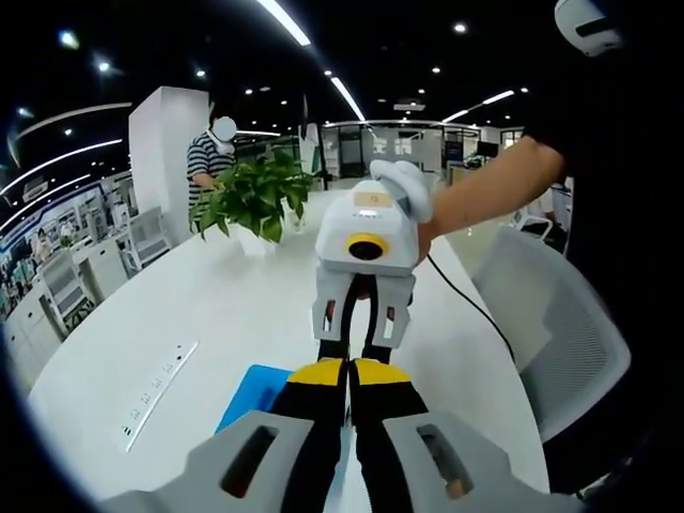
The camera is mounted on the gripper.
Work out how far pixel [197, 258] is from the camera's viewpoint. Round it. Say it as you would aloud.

Seventy-three centimetres.

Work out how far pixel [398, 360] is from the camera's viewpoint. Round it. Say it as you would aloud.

Thirty-two centimetres.

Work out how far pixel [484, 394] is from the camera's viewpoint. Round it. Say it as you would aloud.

Twenty-three centimetres.

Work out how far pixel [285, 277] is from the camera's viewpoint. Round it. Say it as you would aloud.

Fifty-eight centimetres.

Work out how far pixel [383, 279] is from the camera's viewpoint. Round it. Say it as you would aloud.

Eighteen centimetres.

